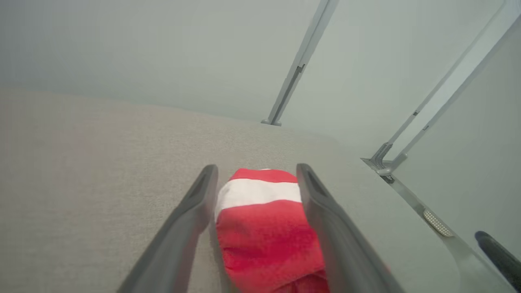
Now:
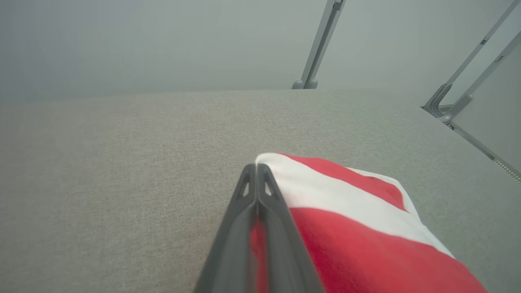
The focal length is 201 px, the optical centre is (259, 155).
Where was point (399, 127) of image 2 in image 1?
[328, 160]
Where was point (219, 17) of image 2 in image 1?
[207, 59]
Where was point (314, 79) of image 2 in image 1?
[279, 121]
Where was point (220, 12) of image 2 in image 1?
[209, 55]
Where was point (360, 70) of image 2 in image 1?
[317, 120]
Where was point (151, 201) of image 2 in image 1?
[133, 167]
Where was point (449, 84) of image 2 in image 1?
[390, 143]
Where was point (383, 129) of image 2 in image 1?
[315, 158]
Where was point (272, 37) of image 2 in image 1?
[247, 82]
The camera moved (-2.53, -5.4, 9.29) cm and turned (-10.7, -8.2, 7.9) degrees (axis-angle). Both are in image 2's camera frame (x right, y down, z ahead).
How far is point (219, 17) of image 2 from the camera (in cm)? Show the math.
In image 1: (207, 59)
Lens distortion: small
With the camera's turn undone = (207, 59) rotated by (10.7, 8.2, -7.9) degrees = (216, 19)
Disparity in x = 216 − 219 = -3 px, too small to triangulate
Estimated depth ≈ 50.2 cm
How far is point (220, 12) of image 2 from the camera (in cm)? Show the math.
In image 1: (209, 55)
Lens distortion: small
With the camera's turn undone = (209, 55) rotated by (10.7, 8.2, -7.9) degrees = (218, 14)
Disparity in x = 218 − 220 = -2 px, too small to triangulate
Estimated depth ≈ 49.4 cm
